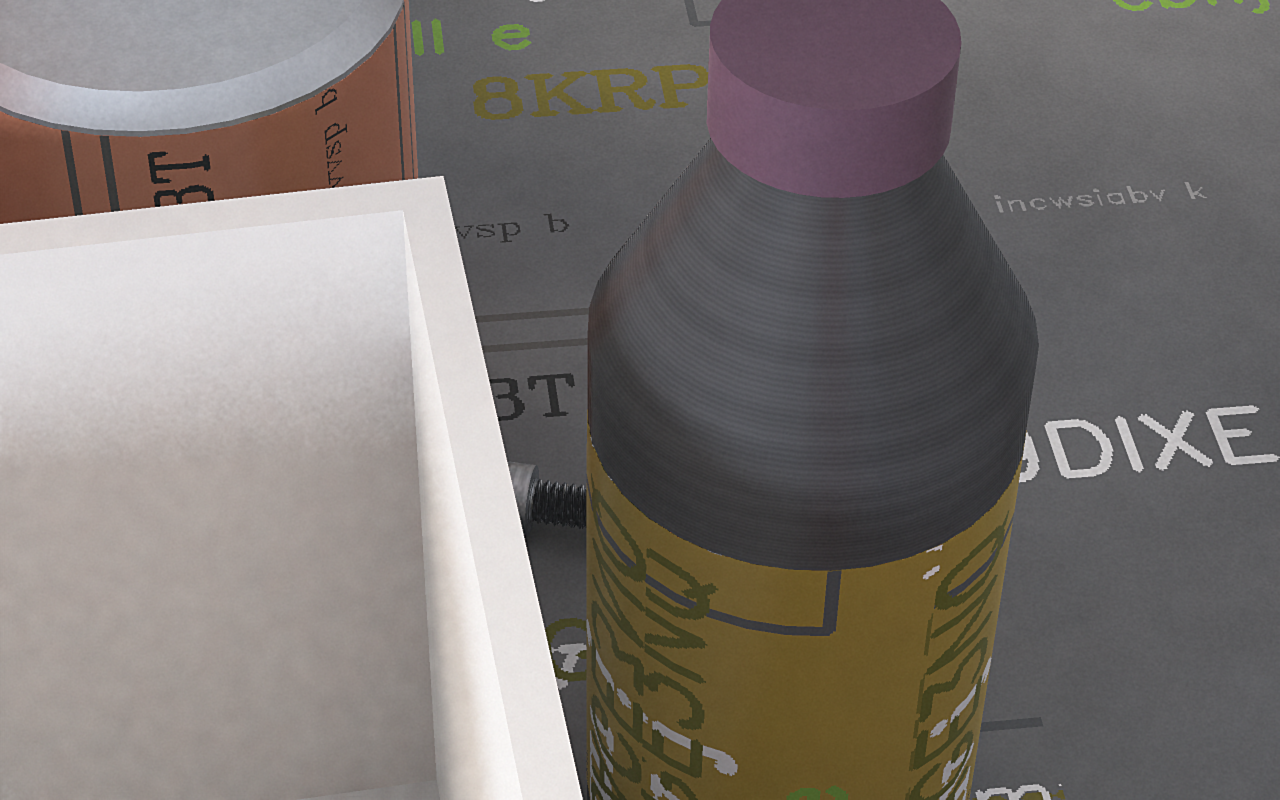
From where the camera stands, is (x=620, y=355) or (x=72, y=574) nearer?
(x=620, y=355)

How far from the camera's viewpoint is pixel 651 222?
0.347 m

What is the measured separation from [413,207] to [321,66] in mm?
51

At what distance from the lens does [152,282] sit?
0.351 meters

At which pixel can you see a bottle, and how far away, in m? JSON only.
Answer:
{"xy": [804, 431], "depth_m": 0.332}

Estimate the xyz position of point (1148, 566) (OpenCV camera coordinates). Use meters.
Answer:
(0.089, 0.029, 0.471)

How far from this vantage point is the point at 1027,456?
491 mm

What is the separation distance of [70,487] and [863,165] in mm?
125

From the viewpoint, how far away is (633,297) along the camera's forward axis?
0.344 metres

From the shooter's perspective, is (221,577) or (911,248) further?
(221,577)

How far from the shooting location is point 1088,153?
0.556 meters

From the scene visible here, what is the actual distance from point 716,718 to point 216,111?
0.112 m

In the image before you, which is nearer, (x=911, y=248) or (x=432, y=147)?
(x=911, y=248)

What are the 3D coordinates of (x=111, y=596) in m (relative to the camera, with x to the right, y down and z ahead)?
(-0.076, 0.028, 0.389)

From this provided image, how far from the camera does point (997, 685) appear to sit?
1.480ft

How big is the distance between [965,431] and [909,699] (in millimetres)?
47

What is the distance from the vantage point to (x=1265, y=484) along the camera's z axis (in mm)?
486

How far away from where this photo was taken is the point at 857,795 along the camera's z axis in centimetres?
37.7
